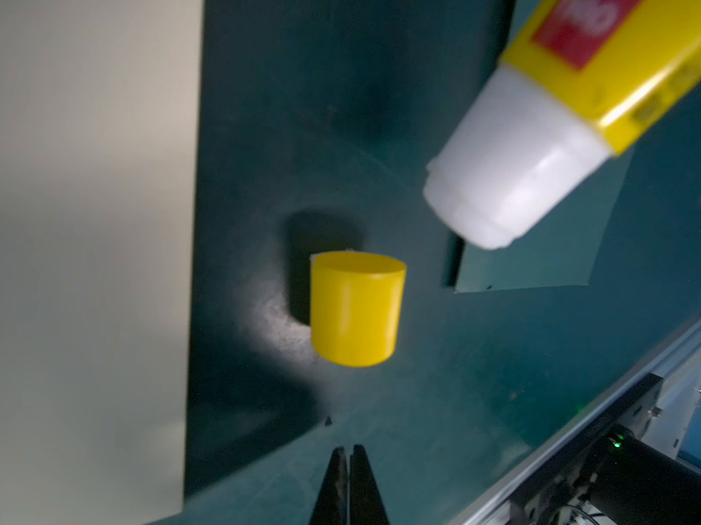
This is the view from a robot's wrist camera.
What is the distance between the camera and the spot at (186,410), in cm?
Around 8.0 centimeters.
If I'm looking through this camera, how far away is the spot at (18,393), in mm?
It's 62 millimeters away.
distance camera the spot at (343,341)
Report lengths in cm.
It's about 7.3 centimeters away.
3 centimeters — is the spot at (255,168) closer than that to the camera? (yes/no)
no
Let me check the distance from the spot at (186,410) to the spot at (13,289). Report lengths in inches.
1.8 inches
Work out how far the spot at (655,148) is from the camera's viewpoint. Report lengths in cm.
Its depth is about 16.3 centimeters.
